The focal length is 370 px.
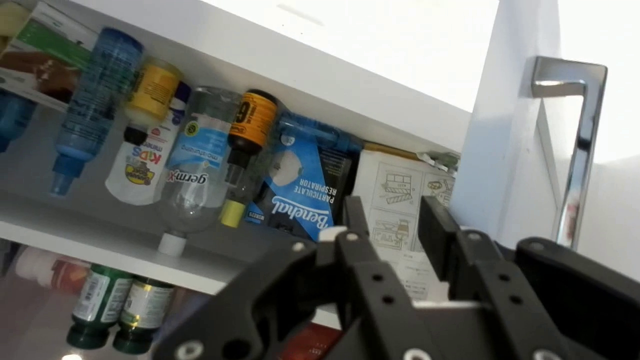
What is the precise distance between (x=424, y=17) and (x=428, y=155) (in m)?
0.51

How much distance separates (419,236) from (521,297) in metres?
0.08

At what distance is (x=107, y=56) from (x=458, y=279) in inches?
17.21

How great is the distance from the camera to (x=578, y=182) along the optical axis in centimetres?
16.5

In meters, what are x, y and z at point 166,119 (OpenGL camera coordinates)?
(-0.210, 0.082, -0.492)

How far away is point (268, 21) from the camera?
76.3 centimetres

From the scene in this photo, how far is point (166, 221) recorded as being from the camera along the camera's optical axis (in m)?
0.50

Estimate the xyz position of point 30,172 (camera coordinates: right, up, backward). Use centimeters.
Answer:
(-44.3, 1.2, -55.7)

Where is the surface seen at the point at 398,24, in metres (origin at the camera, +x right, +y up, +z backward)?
(0.172, 0.355, -0.833)

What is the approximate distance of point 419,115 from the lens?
448 mm

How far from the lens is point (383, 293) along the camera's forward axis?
9.1 cm

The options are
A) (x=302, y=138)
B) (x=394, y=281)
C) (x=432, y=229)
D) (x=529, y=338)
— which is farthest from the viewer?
(x=302, y=138)

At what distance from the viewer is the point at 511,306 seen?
0.282 ft

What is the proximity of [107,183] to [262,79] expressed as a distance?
0.855ft

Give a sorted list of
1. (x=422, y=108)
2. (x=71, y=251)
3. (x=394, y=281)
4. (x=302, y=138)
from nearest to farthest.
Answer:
(x=394, y=281)
(x=71, y=251)
(x=422, y=108)
(x=302, y=138)

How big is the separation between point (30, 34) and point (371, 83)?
39.7 cm

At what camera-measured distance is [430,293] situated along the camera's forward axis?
45.8cm

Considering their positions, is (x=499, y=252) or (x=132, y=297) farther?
(x=132, y=297)

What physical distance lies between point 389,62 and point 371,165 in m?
0.41

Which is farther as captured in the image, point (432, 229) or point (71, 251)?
point (71, 251)

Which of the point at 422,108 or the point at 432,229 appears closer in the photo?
the point at 432,229

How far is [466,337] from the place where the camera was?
0.279ft

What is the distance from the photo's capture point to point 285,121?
51.3cm
